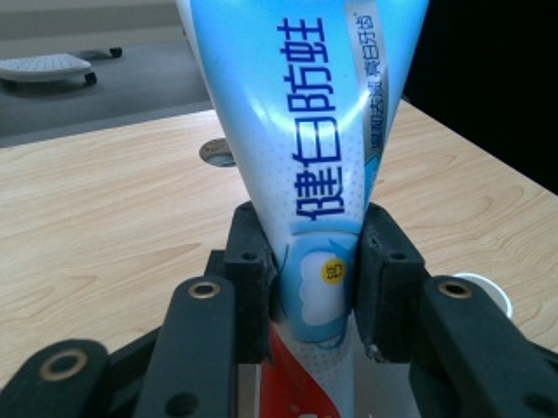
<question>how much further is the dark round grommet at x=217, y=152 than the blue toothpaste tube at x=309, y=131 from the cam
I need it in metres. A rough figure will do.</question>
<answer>0.28 m</answer>
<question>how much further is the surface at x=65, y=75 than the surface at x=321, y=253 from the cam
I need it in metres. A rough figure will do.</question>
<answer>1.58 m</answer>
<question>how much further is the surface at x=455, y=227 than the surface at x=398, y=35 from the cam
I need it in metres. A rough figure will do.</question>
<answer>0.22 m</answer>
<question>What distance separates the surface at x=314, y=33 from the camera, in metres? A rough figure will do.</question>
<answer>0.09 m</answer>
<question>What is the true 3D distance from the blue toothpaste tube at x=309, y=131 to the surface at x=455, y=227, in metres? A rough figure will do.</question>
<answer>0.26 m</answer>
